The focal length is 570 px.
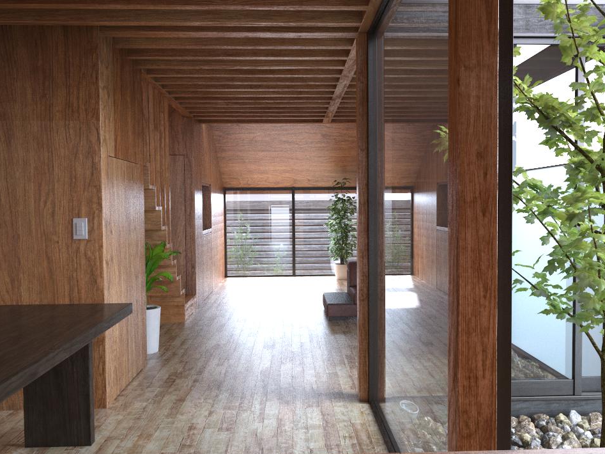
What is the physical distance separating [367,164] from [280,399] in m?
1.59

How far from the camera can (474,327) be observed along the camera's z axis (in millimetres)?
1439

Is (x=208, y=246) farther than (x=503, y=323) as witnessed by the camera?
Yes

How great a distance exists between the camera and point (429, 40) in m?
2.04

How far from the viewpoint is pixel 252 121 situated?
7237 millimetres

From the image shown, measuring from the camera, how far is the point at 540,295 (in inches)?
105

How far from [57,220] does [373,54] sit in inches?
84.9

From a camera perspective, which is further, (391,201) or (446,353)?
(391,201)

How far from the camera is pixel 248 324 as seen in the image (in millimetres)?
5926

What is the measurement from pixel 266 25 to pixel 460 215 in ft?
7.55

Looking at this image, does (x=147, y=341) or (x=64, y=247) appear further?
(x=147, y=341)

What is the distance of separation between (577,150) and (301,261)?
24.4 ft

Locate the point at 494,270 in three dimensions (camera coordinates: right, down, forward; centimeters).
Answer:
(49, 11, 144)

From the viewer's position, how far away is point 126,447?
293 centimetres

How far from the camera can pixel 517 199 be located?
286 cm

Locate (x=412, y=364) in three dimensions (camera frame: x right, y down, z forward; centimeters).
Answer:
(46, 58, 238)

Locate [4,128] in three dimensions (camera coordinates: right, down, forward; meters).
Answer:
(-1.79, -0.59, 3.43)

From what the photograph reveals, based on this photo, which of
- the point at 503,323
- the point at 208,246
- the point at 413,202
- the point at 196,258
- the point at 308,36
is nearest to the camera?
the point at 503,323

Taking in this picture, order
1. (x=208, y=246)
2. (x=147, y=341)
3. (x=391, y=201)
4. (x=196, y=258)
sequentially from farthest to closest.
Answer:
(x=208, y=246) → (x=196, y=258) → (x=147, y=341) → (x=391, y=201)

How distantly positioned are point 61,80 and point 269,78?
1.90 m

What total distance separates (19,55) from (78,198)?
0.91 metres

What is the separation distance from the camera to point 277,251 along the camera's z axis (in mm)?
9887

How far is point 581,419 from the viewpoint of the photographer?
3.53m
